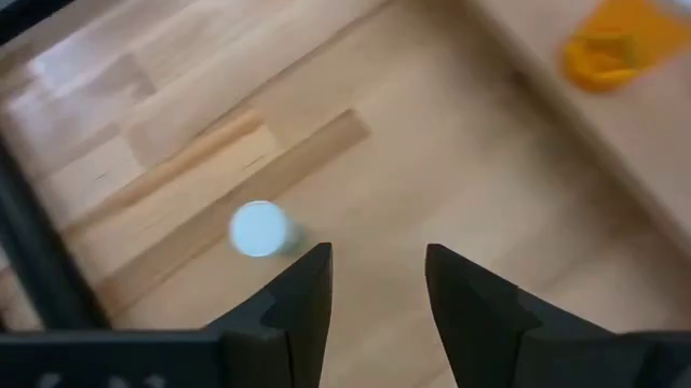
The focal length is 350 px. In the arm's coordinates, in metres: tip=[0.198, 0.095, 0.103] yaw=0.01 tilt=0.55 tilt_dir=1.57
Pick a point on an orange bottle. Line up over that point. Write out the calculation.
Orange bottle: pixel (634, 31)
Going straight down, the gripper lands at: (364, 262)
Offset right in the image ≈ 0.127 m
Offset up in the image ≈ 0.108 m
Image right, in the arm's axes = (cos(yaw), sin(yaw)) = (cos(0.01), sin(0.01)) = (1.000, 0.010)
Image up, in the arm's axes = (-sin(yaw), cos(yaw)) = (-0.010, 1.000)
Move = offset right · image right + offset up · image up = 0.127 · (1.000, 0.010) + 0.108 · (-0.010, 1.000) = (0.126, 0.109) m
Goal = tip + move = (0.198, 0.095) + (0.126, 0.109) = (0.324, 0.204) m
Distance to move = √(0.126² + 0.109²) = 0.167 m
Lined up already (within 0.02 m)? 0.167 ≥ 0.02, so no
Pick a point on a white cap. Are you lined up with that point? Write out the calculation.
White cap: pixel (260, 227)
Going straight down, the gripper lands at: (364, 262)
Offset right in the image ≈ -0.051 m
Offset up in the image ≈ 0.016 m
Image right, in the arm's axes = (cos(yaw), sin(yaw)) = (cos(0.01), sin(0.01)) = (1.000, 0.010)
Image up, in the arm's axes = (-sin(yaw), cos(yaw)) = (-0.010, 1.000)
Move = offset right · image right + offset up · image up = -0.051 · (1.000, 0.010) + 0.016 · (-0.010, 1.000) = (-0.051, 0.015) m
Goal = tip + move = (0.198, 0.095) + (-0.051, 0.015) = (0.147, 0.110) m
Distance to move = √((-0.051)² + 0.015²) = 0.053 m
Lined up (within 0.02 m)? 0.053 ≥ 0.02, so no
